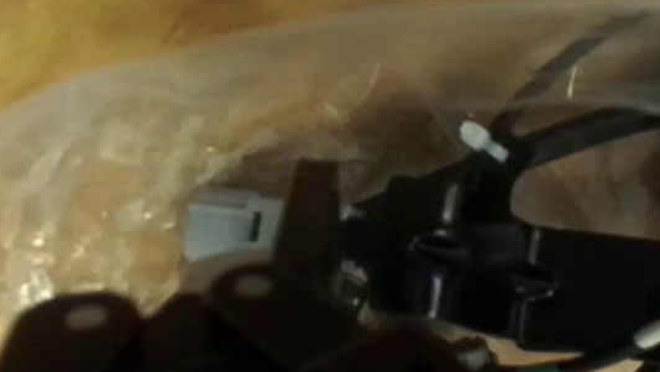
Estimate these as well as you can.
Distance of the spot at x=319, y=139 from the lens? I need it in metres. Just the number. 0.211
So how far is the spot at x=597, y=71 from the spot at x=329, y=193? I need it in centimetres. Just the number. 9.5
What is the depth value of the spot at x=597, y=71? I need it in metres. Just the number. 0.208
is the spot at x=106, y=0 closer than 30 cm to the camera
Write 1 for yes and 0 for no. 1
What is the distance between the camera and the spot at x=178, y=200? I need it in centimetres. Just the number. 21.1
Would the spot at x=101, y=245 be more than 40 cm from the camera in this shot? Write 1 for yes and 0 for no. 0
